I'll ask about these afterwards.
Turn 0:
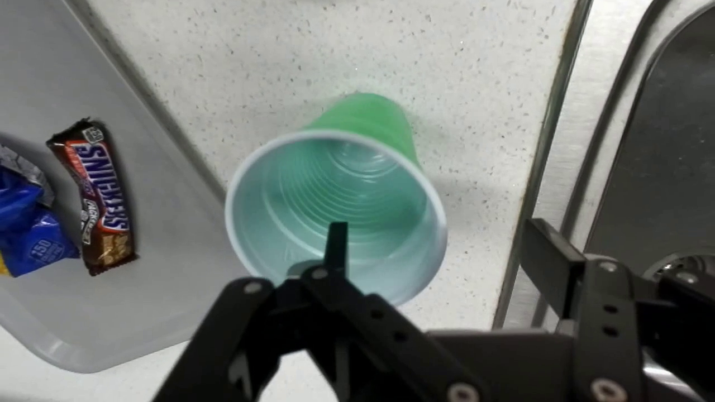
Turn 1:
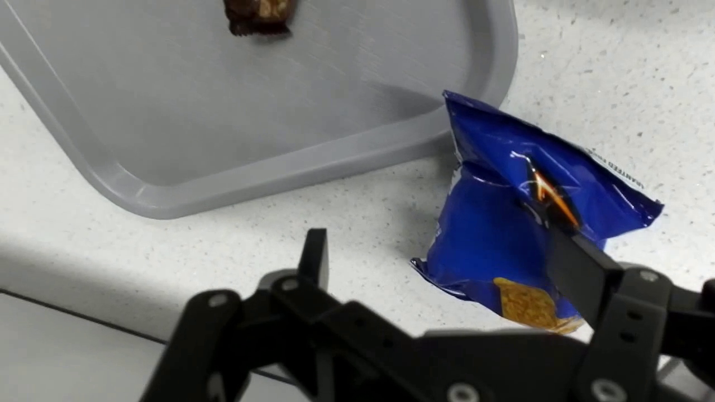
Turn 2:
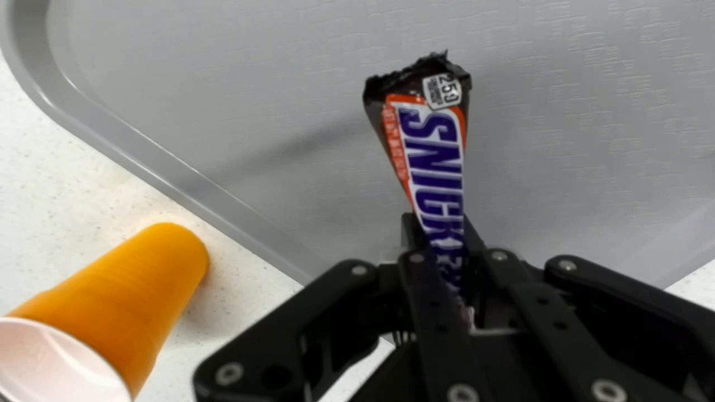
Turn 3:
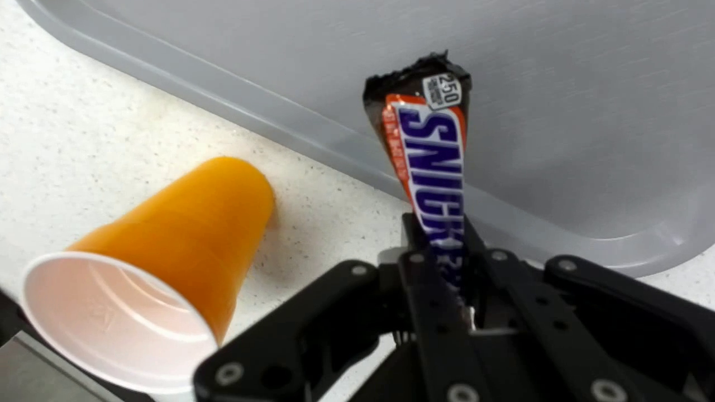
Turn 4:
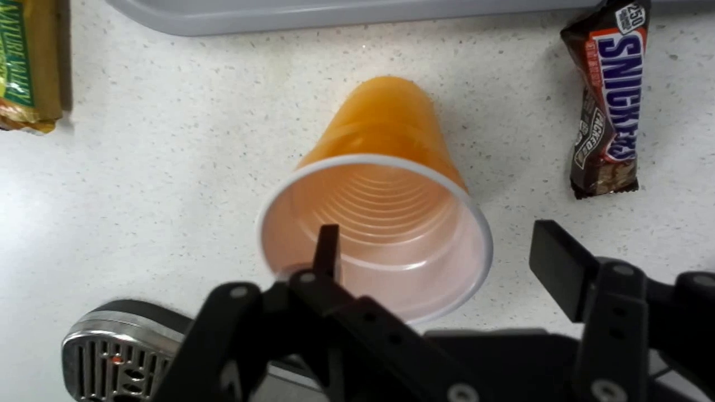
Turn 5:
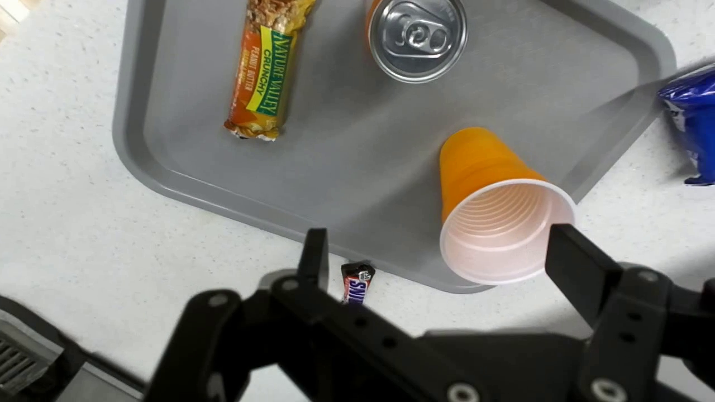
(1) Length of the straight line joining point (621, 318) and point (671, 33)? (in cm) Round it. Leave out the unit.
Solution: 34
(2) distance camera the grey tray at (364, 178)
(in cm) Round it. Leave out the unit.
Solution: 39
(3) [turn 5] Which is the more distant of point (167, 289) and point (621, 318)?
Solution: point (167, 289)
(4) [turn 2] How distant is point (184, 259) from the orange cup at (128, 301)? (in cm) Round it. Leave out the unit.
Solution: 6
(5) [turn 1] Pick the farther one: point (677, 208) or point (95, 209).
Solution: point (95, 209)
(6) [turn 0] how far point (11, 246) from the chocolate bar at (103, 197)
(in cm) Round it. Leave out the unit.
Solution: 7
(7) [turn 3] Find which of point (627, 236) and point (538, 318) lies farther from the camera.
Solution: point (627, 236)
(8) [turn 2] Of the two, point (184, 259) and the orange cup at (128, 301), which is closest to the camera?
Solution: orange cup at (128, 301)
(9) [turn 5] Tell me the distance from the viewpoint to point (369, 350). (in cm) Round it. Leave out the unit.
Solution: 8
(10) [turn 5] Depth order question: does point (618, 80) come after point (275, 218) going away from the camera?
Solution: no
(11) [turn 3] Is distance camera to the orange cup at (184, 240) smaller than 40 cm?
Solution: yes
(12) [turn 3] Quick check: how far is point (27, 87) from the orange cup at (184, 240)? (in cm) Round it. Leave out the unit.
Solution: 18
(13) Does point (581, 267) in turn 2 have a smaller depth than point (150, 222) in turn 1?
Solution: yes
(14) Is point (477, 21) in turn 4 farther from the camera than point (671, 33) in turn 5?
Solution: no
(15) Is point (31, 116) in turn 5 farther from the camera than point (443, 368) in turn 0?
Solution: yes
